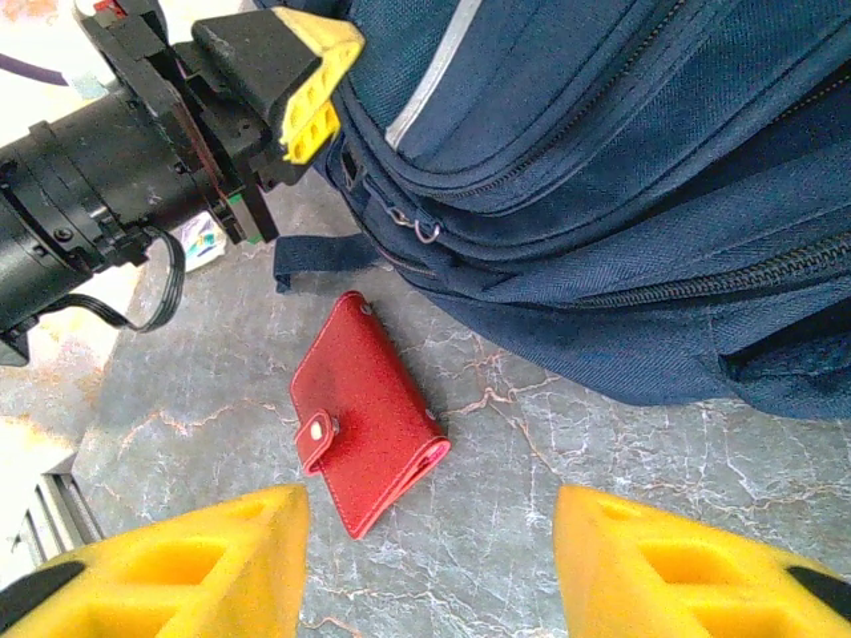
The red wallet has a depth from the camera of 10.1 inches.
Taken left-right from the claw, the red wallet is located 1.3 inches to the left.
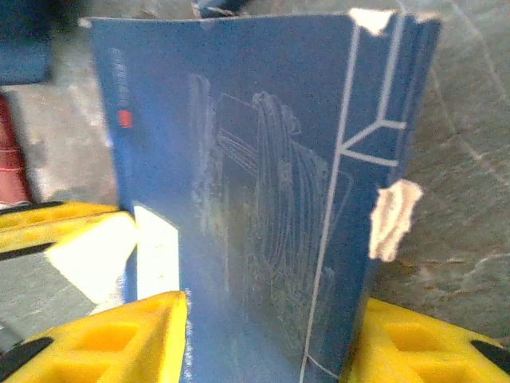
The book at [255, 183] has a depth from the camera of 3.2 inches.
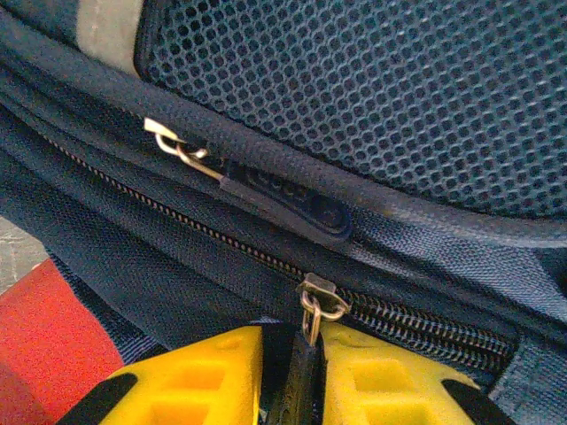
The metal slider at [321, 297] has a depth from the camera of 3.1 inches.
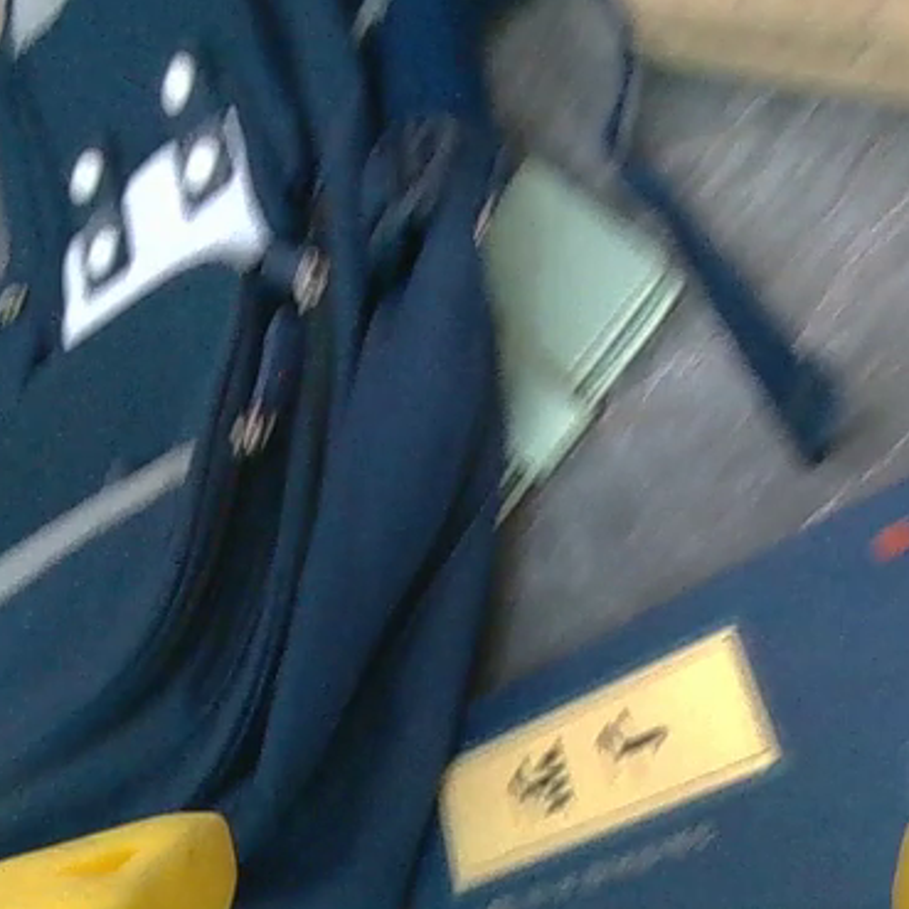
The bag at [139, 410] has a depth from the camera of 11.4 inches.
